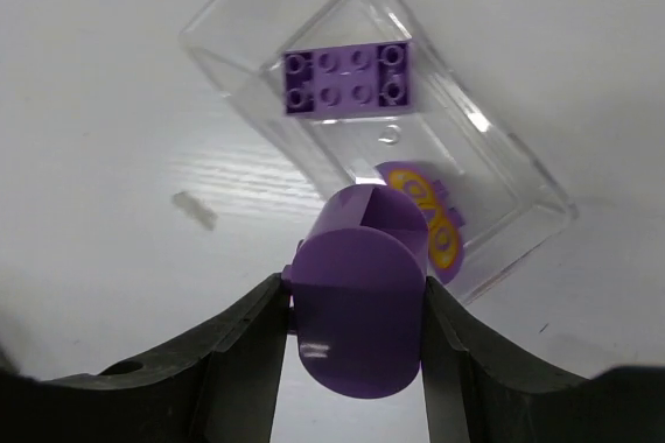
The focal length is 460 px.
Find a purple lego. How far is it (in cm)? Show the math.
Location: (358, 79)
Opposite edges: (285, 84), (408, 76)
Apparent span = sqrt((408 - 285)^2 + (84 - 76)^2) = 123 px
Physical span ≈ 6.0 cm
Depth = focal length * physical span / apparent span = 460 * 6.0 / 123 = 22.4 cm
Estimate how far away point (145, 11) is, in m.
0.257
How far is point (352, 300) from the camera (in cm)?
12.7
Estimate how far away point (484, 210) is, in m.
0.237
